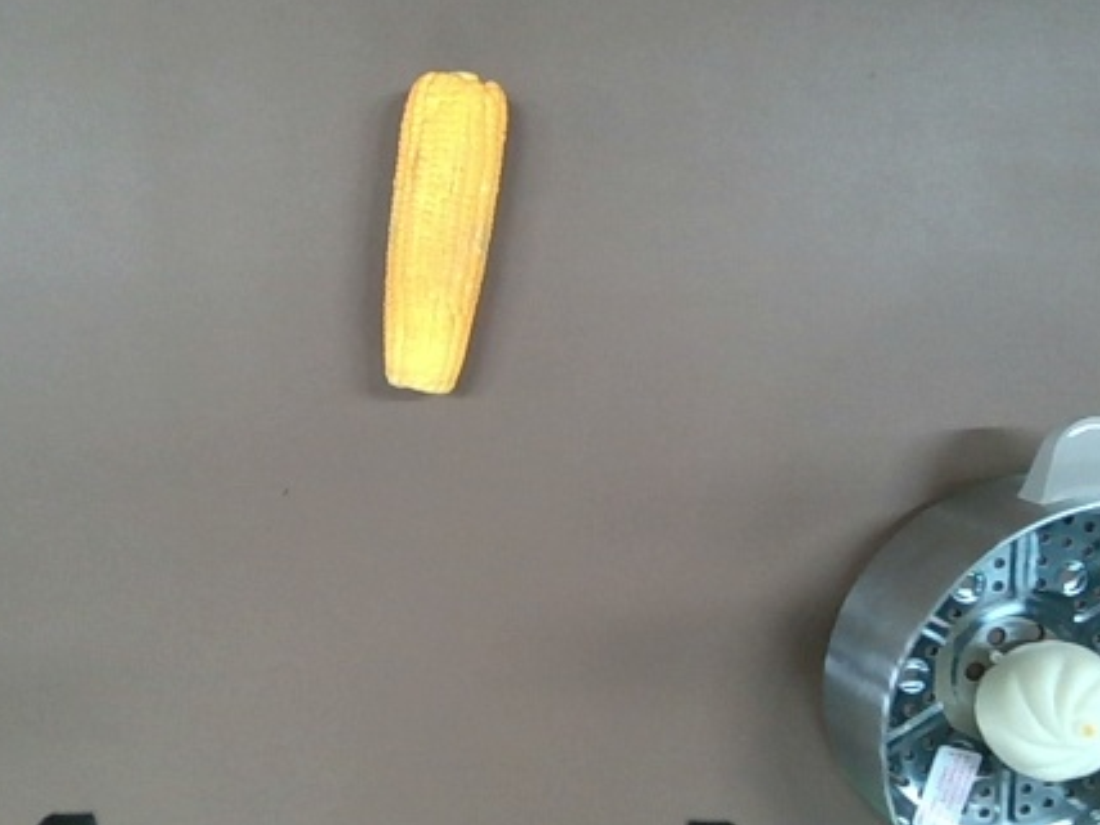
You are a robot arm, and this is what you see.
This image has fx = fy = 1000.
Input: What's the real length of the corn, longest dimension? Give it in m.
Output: approx. 0.15 meters
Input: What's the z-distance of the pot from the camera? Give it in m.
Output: approx. 0.57 meters
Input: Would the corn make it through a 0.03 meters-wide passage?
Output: no
